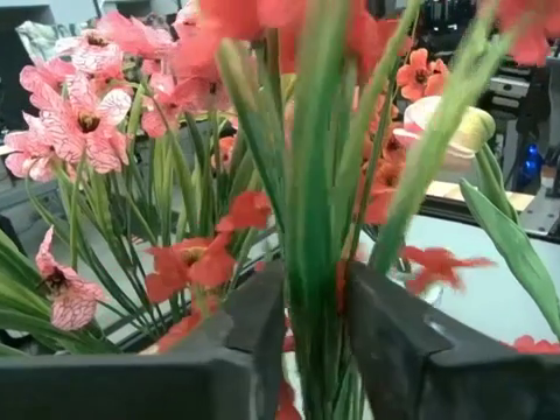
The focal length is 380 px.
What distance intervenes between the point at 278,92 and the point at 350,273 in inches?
2.01

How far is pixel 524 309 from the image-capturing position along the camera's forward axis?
1.510ft

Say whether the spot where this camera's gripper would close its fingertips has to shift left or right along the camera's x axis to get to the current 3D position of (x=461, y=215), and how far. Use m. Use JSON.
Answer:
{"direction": "right", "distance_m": 0.320}

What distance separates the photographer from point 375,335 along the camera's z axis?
0.08 meters

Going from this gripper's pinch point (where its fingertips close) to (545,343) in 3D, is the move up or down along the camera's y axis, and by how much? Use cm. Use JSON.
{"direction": "down", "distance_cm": 10.7}

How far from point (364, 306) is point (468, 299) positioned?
478 mm

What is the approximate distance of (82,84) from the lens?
0.19 meters

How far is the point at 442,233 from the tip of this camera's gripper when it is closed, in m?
0.60

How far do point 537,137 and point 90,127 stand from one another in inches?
12.58

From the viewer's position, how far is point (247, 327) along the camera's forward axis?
0.07m

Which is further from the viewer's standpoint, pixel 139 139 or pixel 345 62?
pixel 139 139

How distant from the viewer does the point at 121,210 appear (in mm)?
218

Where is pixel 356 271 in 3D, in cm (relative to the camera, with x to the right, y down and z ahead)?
(1.9, 1.6, 9.6)

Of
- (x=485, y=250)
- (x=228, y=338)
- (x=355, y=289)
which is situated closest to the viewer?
(x=228, y=338)

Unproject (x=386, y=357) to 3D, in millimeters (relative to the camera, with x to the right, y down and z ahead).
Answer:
(21, 29, 72)

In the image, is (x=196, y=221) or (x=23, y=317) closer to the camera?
(x=23, y=317)

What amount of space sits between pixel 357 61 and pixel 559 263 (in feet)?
1.91

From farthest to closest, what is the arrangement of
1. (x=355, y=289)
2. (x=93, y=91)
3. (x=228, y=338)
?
(x=93, y=91) > (x=355, y=289) > (x=228, y=338)

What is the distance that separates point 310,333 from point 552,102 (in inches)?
11.21

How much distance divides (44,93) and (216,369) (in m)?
0.23

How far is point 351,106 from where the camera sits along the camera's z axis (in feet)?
0.31

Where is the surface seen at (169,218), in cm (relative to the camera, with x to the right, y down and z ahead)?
(-6.4, 0.5, 22.0)

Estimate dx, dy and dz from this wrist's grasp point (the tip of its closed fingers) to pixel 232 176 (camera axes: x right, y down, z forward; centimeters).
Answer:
(-3.4, -3.7, 8.2)

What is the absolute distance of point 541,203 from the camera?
66.2 centimetres

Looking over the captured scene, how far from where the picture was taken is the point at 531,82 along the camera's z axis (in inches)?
11.39

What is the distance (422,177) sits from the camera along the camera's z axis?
107 millimetres

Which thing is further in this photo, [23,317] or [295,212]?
[23,317]
